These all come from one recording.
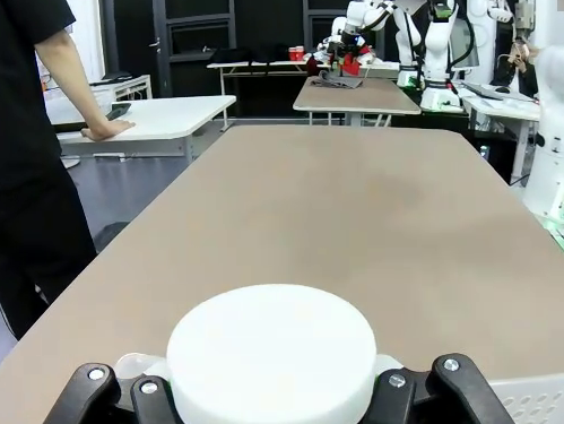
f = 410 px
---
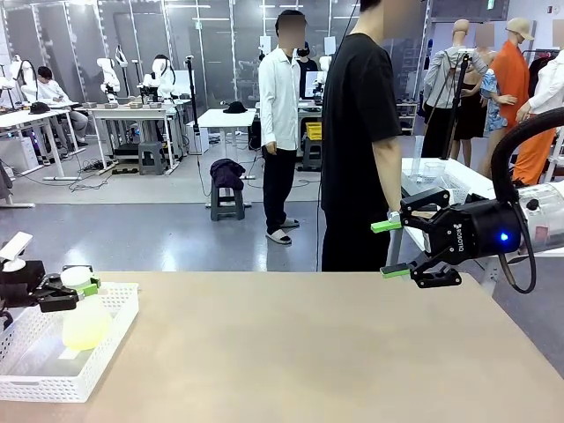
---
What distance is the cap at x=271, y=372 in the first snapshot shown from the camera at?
~3.7 in
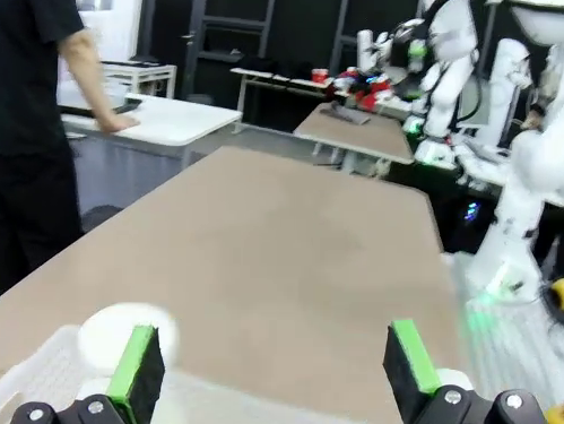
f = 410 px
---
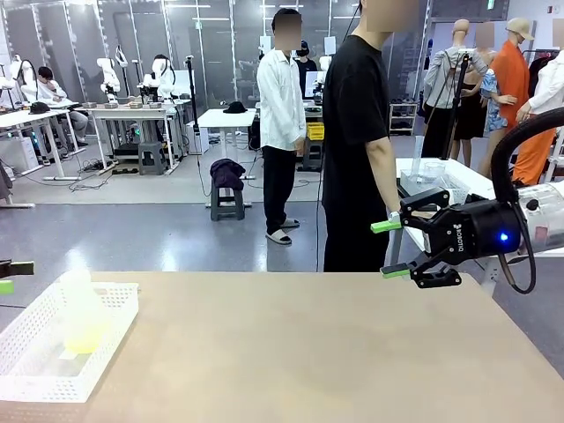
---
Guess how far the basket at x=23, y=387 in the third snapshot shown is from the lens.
~10.3 in
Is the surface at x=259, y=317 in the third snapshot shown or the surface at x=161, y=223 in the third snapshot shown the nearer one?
the surface at x=259, y=317 in the third snapshot shown
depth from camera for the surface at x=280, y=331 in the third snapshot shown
~19.3 in
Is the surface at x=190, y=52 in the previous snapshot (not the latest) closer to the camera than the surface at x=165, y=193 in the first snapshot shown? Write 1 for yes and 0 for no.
0
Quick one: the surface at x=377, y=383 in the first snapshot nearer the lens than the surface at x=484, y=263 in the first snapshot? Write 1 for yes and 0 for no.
1
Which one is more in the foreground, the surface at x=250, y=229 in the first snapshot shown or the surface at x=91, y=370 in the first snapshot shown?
the surface at x=91, y=370 in the first snapshot shown
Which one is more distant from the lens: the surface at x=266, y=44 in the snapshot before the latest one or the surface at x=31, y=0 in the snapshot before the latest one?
the surface at x=266, y=44 in the snapshot before the latest one
